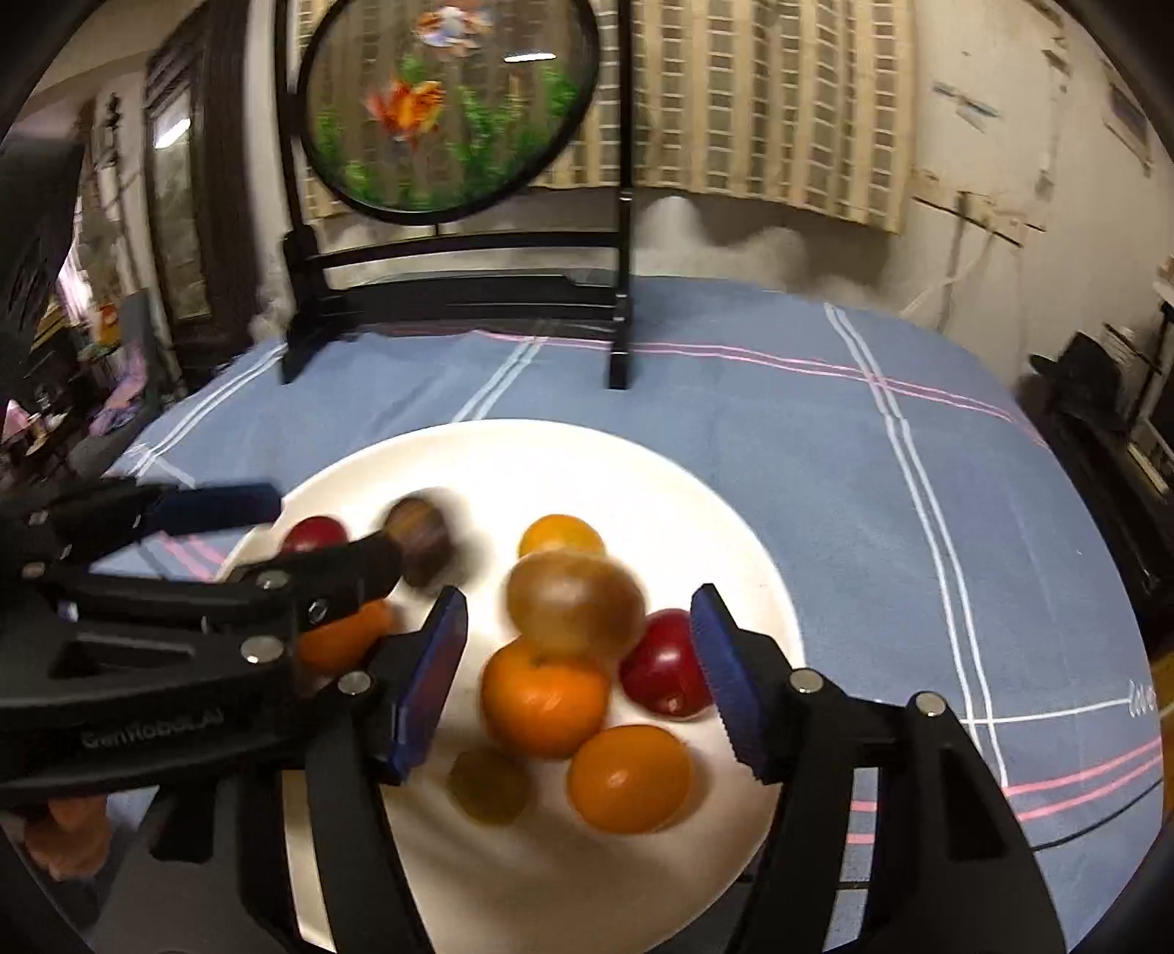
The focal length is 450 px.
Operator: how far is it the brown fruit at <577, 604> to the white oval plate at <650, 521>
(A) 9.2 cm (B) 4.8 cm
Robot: A
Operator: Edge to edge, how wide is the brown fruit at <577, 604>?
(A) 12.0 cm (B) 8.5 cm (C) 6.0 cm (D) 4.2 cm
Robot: D
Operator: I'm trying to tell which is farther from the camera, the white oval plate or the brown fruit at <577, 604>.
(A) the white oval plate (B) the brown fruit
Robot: A
